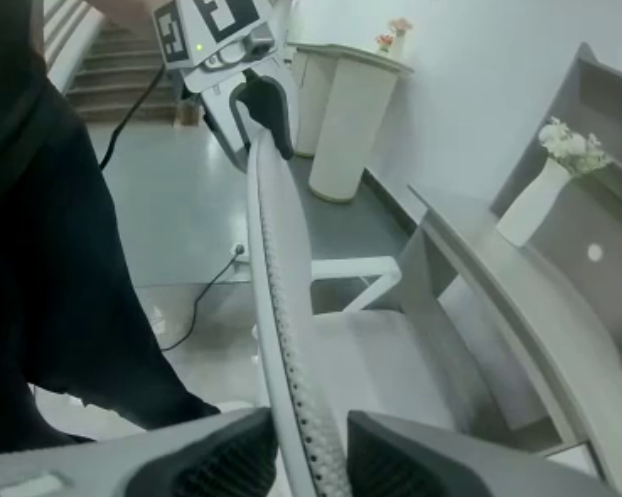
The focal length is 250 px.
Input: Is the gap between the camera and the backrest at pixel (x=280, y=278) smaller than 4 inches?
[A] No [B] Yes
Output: [A]
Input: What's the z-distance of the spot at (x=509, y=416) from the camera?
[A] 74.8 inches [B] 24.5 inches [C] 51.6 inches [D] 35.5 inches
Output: [B]
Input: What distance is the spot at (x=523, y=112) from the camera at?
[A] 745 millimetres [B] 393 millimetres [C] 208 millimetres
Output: [A]
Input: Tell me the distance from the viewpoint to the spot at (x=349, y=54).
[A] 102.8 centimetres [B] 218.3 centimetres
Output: [A]
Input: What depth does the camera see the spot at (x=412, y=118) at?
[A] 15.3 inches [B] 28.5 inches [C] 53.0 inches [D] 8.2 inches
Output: [C]
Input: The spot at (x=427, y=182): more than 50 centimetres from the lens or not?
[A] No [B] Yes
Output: [B]
